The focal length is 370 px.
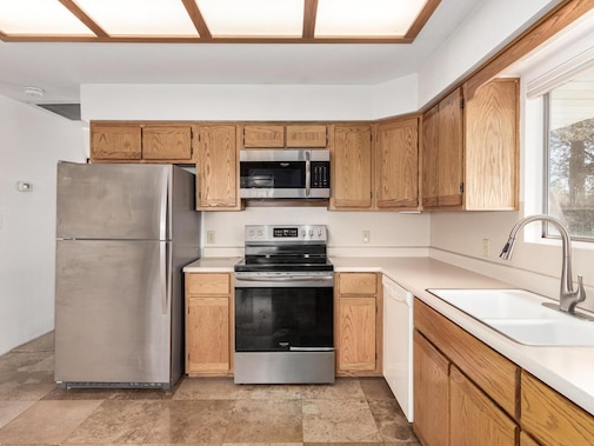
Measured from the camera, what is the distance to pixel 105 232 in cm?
264

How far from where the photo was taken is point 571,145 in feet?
6.06

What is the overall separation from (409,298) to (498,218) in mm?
775

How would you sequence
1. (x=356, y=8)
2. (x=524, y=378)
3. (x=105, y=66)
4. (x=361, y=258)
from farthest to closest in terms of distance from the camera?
(x=361, y=258) > (x=105, y=66) > (x=356, y=8) > (x=524, y=378)

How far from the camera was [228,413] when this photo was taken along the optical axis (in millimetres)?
2391

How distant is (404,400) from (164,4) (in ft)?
8.46

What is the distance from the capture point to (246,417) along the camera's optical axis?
235cm

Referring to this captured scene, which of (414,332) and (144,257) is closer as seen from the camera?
(414,332)

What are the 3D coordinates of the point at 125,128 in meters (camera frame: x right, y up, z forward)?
(-1.44, 0.79, 3.06)

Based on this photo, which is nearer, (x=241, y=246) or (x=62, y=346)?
(x=62, y=346)

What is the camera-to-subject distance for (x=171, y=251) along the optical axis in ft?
8.76

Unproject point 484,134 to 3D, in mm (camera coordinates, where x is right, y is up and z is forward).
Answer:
(1069, 505, 2098)

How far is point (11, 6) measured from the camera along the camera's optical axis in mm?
1882

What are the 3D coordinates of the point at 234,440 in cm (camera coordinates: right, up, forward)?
(-36, -125, 212)

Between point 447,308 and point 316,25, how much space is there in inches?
65.6

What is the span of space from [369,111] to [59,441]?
310cm

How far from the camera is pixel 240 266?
277 cm

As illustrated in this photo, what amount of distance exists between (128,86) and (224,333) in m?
2.17

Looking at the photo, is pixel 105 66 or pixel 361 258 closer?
pixel 105 66

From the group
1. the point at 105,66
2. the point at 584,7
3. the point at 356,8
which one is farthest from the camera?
the point at 105,66

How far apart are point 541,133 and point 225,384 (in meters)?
2.66

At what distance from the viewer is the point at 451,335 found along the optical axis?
1.57m

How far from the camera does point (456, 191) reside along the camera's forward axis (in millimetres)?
2232
